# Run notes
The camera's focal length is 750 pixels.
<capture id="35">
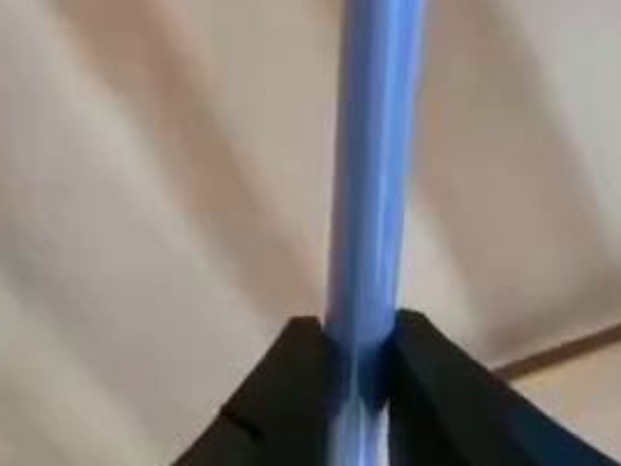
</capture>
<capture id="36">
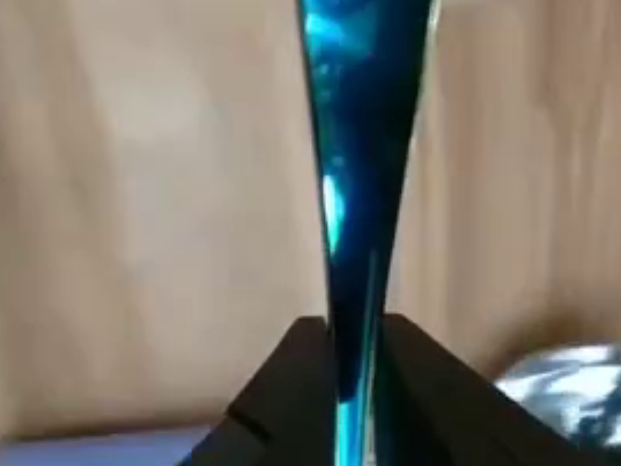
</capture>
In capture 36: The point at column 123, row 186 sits 0.14 m from the camera.
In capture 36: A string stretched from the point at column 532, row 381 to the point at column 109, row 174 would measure 0.09 m.
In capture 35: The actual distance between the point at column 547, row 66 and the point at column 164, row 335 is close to 0.10 m.
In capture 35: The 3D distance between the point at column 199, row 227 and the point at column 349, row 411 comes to 0.07 m.
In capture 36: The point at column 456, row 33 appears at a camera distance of 0.13 m.
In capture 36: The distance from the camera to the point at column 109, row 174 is 0.14 m.
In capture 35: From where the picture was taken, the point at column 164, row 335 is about 0.17 m away.
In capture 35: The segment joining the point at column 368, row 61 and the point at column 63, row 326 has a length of 0.11 m.
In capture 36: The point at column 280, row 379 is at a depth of 0.08 m.
